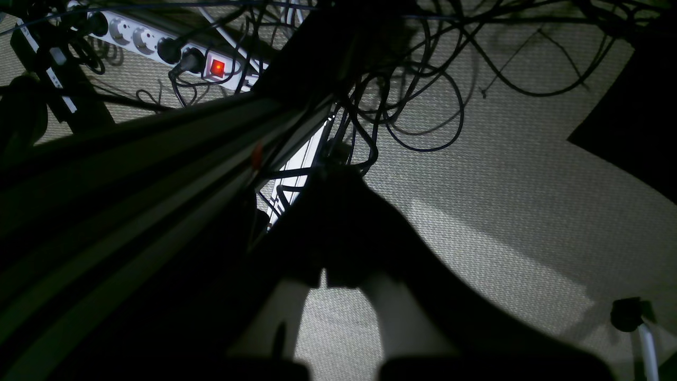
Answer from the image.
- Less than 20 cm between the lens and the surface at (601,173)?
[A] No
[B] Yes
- [A]
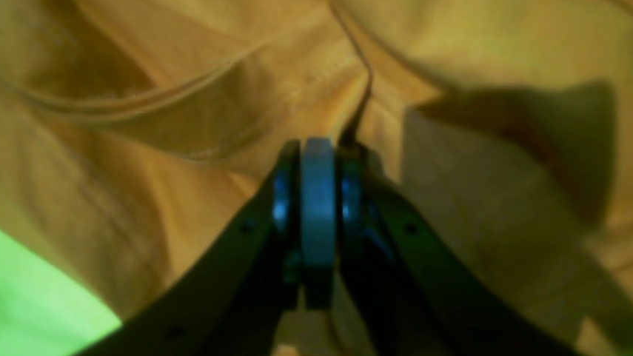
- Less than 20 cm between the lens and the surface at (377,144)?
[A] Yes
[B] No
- [A]
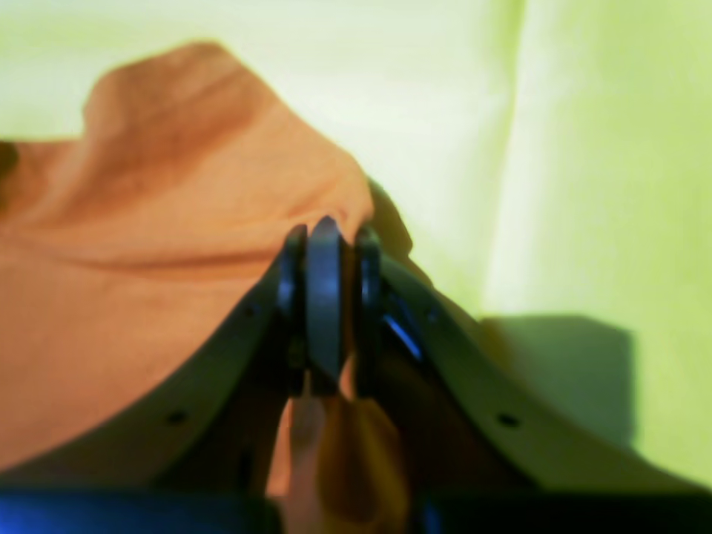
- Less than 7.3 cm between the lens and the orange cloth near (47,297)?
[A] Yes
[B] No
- [B]
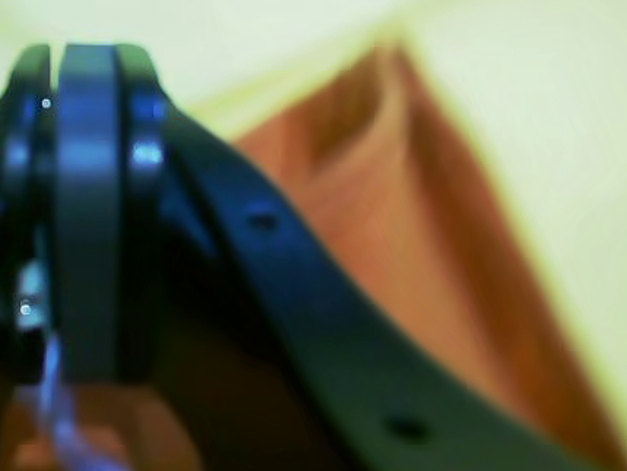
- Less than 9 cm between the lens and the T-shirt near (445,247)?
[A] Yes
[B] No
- [B]
